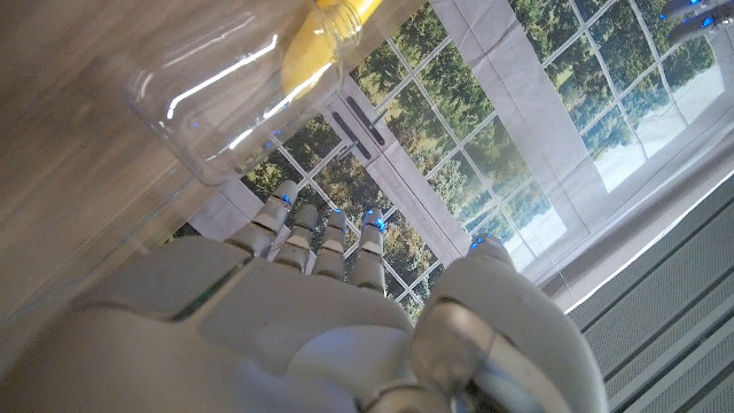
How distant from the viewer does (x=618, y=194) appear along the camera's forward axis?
2.383ft

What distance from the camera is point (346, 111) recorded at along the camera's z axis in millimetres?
584

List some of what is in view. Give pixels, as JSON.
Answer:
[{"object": "bottle", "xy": [207, 103]}, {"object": "banana", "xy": [315, 46]}]

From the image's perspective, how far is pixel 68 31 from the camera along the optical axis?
87mm

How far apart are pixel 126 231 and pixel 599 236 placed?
1.058 metres

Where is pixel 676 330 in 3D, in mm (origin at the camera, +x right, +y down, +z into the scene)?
(1271, 444, 1073)

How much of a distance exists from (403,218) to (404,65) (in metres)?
0.331

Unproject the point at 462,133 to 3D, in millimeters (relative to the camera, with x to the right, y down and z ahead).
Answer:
(226, -188, 636)

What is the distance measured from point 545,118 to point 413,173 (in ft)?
1.189

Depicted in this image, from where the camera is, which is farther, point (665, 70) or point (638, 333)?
point (638, 333)

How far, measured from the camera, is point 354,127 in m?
0.594

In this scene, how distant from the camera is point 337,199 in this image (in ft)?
2.060

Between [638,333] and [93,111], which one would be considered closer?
[93,111]

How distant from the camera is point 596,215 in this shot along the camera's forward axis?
2.404 ft

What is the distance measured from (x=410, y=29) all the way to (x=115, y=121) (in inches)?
23.10

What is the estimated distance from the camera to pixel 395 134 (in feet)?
2.010

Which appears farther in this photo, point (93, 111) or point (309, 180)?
point (309, 180)

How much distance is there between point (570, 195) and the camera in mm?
710
